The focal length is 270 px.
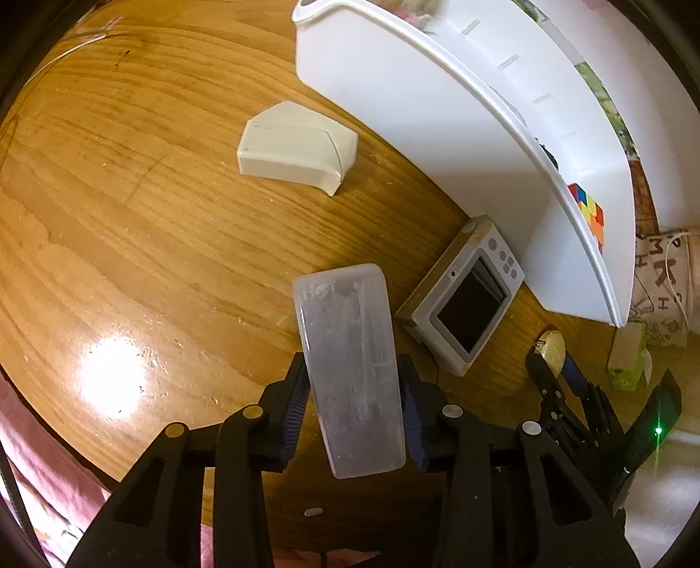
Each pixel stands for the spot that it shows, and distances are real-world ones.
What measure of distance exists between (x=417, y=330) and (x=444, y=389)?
6.6cm

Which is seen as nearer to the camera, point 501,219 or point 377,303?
point 377,303

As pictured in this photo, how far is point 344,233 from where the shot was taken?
0.489ft

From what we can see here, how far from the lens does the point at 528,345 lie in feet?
0.661

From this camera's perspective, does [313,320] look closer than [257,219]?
Yes

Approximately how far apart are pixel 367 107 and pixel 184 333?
163 mm

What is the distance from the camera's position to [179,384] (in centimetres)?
12.3

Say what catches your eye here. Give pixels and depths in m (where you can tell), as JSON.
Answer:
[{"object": "colour cube", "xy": [588, 212]}, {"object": "translucent frosted case", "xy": [350, 367], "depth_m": 0.094}]

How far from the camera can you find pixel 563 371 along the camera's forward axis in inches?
7.96

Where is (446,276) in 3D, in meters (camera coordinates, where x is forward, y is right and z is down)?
(0.140, 0.052, -0.009)

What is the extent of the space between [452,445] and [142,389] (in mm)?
160

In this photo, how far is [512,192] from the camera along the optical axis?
119 millimetres

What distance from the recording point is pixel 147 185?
0.114 m

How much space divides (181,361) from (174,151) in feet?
0.398

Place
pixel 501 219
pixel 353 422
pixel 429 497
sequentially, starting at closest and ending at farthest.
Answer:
pixel 353 422, pixel 501 219, pixel 429 497

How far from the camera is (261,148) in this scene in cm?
11.1

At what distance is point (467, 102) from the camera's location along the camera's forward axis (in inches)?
3.42

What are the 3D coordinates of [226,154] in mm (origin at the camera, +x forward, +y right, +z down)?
(127, -71, -79)
